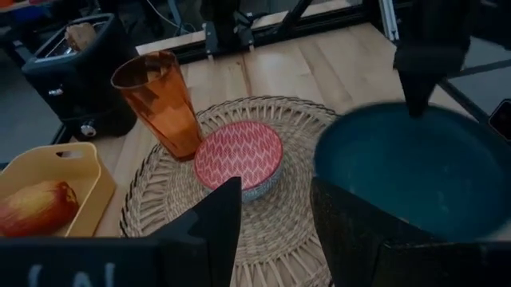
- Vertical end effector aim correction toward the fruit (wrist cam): down
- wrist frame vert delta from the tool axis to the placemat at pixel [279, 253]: down by 17 cm
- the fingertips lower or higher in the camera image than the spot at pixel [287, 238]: higher
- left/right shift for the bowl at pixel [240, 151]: left by 3 cm
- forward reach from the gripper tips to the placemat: 15 cm
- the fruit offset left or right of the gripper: left by 31 cm
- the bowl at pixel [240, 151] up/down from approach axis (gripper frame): down by 7 cm
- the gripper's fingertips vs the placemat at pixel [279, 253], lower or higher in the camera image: higher
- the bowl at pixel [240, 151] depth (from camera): 35 cm
